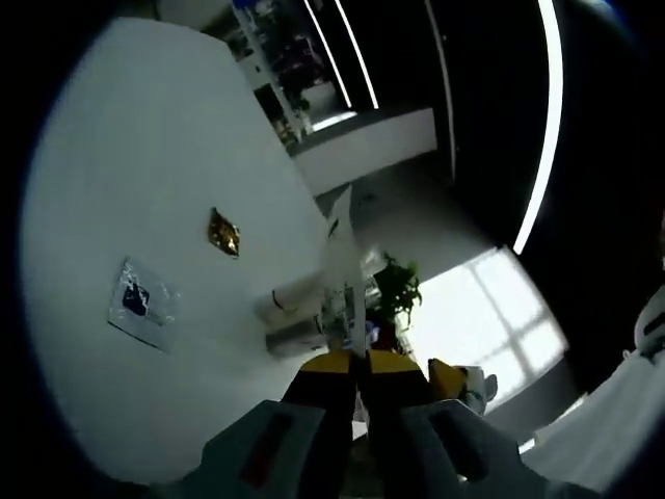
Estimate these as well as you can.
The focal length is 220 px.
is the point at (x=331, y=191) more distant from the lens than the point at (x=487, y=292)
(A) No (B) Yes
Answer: (B) Yes
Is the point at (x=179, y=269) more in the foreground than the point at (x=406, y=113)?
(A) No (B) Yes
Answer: (B) Yes
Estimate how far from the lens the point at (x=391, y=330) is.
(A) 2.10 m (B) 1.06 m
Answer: (B) 1.06 m
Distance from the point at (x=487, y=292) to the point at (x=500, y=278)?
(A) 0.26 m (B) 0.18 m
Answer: (A) 0.26 m
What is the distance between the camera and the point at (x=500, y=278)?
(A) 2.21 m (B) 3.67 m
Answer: (A) 2.21 m
